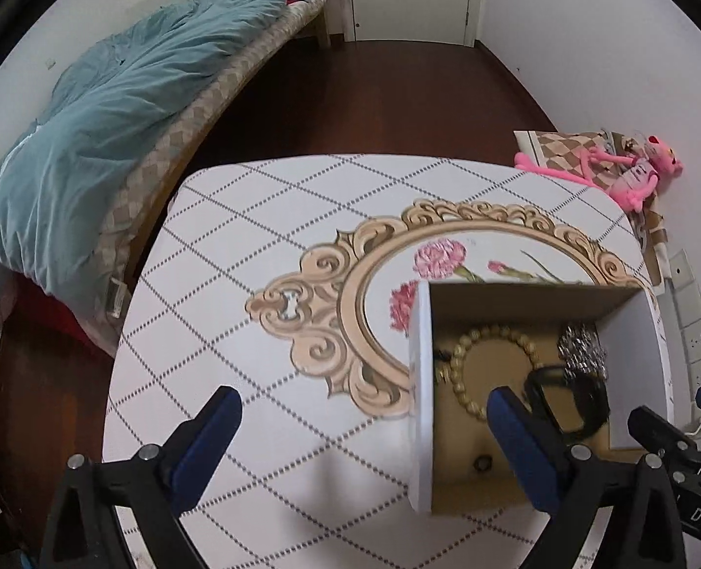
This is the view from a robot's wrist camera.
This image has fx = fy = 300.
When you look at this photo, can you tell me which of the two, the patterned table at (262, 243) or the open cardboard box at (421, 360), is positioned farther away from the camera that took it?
the patterned table
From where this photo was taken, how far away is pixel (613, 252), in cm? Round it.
approx. 23 cm
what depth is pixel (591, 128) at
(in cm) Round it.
approx. 68 cm
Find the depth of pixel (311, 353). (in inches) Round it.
approx. 9 in
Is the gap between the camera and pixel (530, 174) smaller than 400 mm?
yep
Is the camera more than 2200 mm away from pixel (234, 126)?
nope
